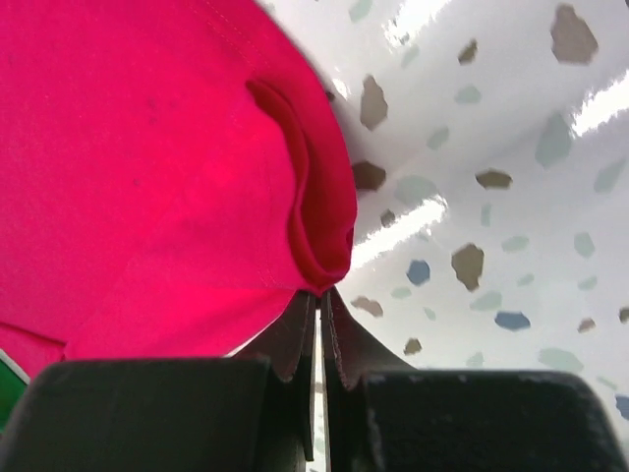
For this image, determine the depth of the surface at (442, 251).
0.190 meters
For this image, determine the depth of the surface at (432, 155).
0.169 meters
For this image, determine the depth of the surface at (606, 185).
0.147 meters
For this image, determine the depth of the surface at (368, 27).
0.154 meters
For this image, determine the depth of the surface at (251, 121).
0.187 meters
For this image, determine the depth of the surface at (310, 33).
0.165 meters
